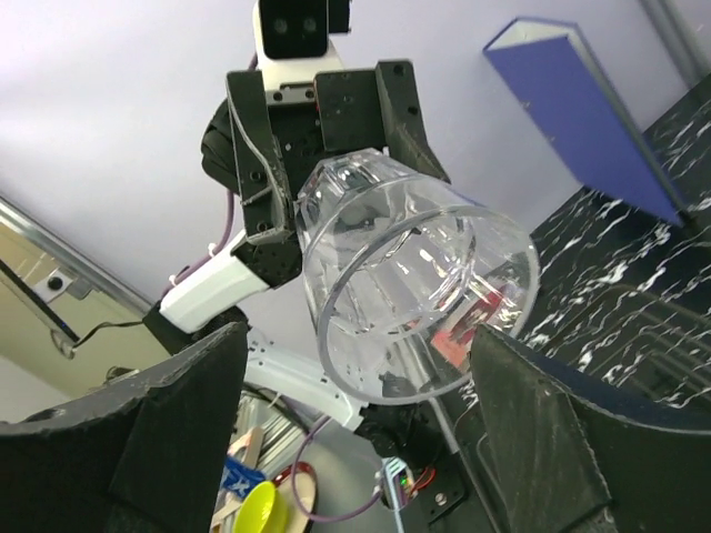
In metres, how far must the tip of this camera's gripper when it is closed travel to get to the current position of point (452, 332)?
0.041

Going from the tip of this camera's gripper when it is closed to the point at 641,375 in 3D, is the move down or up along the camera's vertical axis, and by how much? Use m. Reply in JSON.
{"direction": "down", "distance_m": 0.101}

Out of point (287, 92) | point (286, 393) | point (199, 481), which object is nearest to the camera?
point (199, 481)

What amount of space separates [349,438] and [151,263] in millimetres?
498

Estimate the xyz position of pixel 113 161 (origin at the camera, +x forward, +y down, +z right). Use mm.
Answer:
(741, -189, -423)

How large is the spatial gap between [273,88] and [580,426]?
260 mm

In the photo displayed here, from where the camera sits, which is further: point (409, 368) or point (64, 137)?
point (64, 137)

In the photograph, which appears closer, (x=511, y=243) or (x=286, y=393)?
(x=511, y=243)

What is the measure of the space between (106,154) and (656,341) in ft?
2.832

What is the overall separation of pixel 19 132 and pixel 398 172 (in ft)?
2.680

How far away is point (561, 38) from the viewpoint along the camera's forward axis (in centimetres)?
49.2

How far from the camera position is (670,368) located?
0.476 metres

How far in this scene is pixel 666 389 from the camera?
1.526 feet

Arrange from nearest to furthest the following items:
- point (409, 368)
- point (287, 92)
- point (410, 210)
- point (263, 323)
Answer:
1. point (410, 210)
2. point (409, 368)
3. point (287, 92)
4. point (263, 323)

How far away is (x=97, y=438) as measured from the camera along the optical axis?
65 millimetres

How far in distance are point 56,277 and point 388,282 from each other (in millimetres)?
825

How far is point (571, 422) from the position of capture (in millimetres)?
75

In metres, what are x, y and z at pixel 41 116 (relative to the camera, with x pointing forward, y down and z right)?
(0.704, -0.255, -0.521)

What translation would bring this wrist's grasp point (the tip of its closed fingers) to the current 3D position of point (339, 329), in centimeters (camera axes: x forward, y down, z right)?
(0.7, 0.1, -0.6)

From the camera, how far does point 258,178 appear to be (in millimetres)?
252

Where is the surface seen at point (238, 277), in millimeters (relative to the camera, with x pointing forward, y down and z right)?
(441, 6, -123)

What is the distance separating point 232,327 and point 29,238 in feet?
2.701

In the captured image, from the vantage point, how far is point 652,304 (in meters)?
0.544

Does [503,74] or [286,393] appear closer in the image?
[286,393]

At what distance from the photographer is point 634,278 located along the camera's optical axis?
1.941ft

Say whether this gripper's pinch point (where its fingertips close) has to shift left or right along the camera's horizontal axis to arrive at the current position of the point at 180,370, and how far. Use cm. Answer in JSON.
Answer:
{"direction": "left", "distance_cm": 3.9}

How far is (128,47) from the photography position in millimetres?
682
